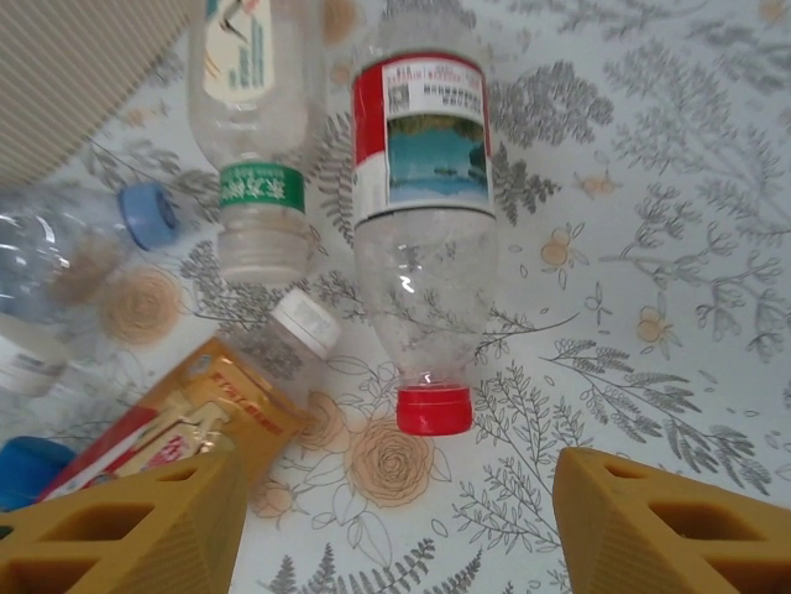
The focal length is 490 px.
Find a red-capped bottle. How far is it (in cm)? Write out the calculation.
Pixel: (427, 235)
Endpoints: (357, 225), (496, 222)
Apparent size = √((496 − 357)² + (225 − 222)²) = 139 px
Physical size ≈ 5.8 cm
Distance = focal length × physical size / apparent size = 490 × 5.8 / 139 = 20.4 cm
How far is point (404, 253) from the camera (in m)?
0.197
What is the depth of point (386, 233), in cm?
19.5
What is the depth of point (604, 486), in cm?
7.4
